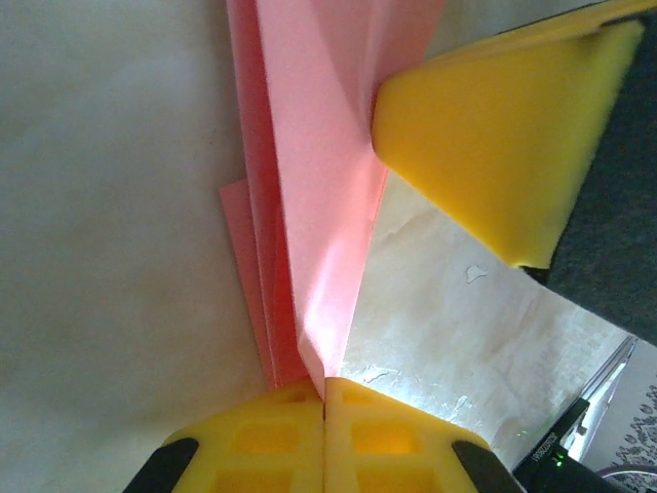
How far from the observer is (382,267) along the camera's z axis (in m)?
0.11

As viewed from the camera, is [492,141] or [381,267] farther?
[381,267]

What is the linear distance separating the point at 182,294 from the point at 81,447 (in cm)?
3.1

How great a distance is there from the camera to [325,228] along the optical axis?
0.267 feet

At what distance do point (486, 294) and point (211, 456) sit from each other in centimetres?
12.7

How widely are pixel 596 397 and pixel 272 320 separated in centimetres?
55.3

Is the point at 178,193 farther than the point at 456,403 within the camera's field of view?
No

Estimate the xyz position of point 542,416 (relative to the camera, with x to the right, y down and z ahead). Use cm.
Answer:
(17.7, 13.3, 32.0)

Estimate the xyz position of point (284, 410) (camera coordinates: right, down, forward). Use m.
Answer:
(-0.007, 0.029, 0.074)

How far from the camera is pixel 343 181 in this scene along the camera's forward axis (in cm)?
7.9

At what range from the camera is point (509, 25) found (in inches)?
4.09

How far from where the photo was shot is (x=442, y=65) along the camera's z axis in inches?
2.52

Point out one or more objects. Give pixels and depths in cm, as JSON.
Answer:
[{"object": "paper plane", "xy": [318, 154], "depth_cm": 7.3}]

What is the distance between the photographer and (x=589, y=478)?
1.098ft

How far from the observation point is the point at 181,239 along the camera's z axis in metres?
0.07

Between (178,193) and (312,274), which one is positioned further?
(312,274)

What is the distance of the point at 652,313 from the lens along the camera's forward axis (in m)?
0.06

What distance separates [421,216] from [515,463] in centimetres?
30.6
